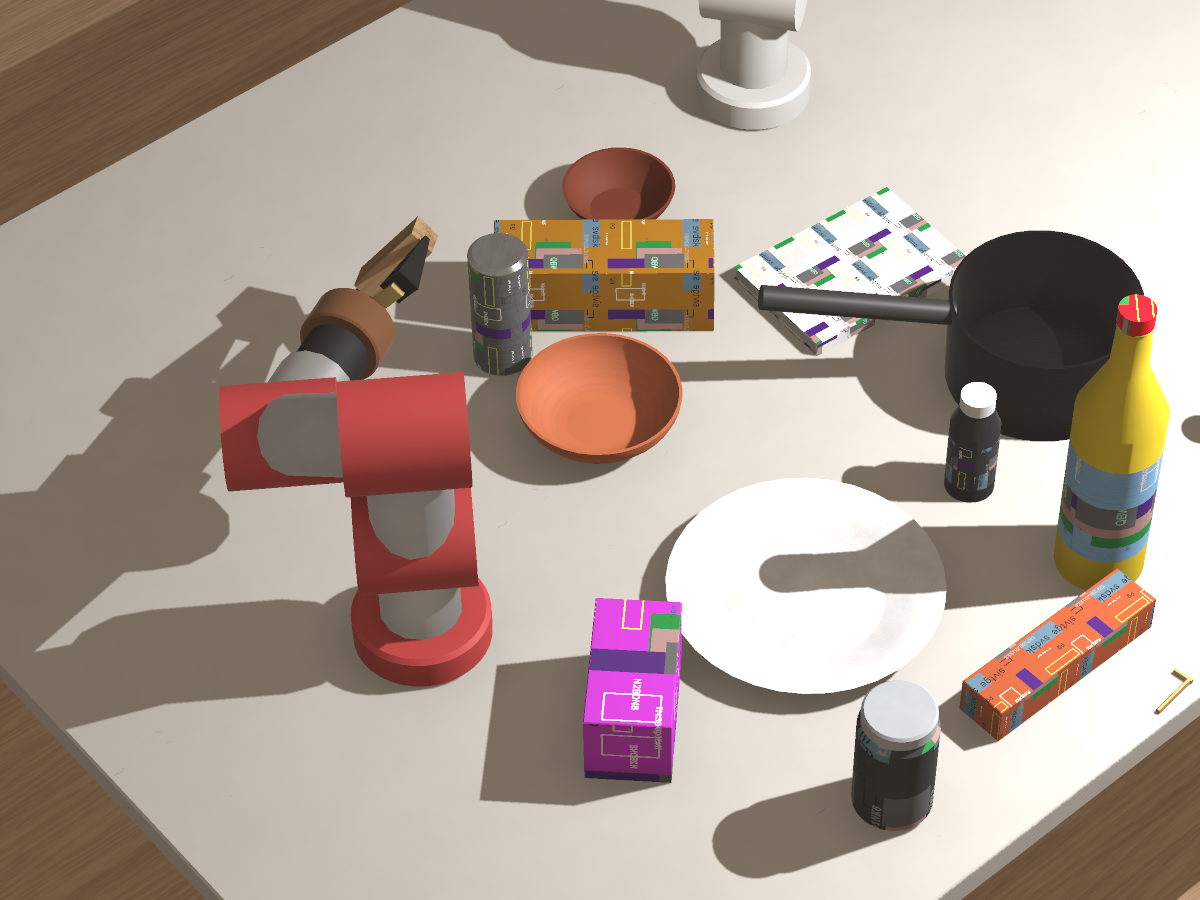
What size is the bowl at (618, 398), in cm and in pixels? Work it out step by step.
Actual span ≈ 14.4 cm
Opposite edges: (516, 398), (681, 398)
Span in pixels = 681 - 516 = 165 px
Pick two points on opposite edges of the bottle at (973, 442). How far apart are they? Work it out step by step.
Actual span ≈ 4.3 cm
Opposite edges: (948, 439), (998, 445)
Span in pixels = sqrt((998 - 948)^2 + (445 - 439)^2) = 50 px
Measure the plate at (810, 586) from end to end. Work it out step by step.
Actual span ≈ 23.3 cm
Opposite edges: (666, 586), (946, 586)
Span in pixels = 946 - 666 = 280 px
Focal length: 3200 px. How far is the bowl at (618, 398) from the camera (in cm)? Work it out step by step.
Distance from the camera = focal length * actual span / span in pixels = 3200 * 14.4 / 165 = 279.3 cm
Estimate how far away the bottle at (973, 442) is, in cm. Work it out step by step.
Distance from the camera = focal length * actual span / span in pixels = 3200 * 4.3 / 50 = 275.2 cm
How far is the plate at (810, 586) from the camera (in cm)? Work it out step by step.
Distance from the camera = focal length * actual span / span in pixels = 3200 * 23.3 / 280 = 266.3 cm
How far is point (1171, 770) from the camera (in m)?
3.431
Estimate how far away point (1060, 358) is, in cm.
285.9
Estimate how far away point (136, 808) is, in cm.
255.0
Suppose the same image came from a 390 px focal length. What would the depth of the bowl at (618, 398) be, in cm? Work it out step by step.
Distance from the camera = focal length * actual span / span in pixels = 390 * 14.4 / 165 = 34.0 cm
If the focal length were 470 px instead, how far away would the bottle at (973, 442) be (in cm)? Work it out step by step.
Distance from the camera = focal length * actual span / span in pixels = 470 * 4.3 / 50 = 40.4 cm
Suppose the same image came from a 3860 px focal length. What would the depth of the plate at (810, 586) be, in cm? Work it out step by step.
Distance from the camera = focal length * actual span / span in pixels = 3860 * 23.3 / 280 = 321.2 cm
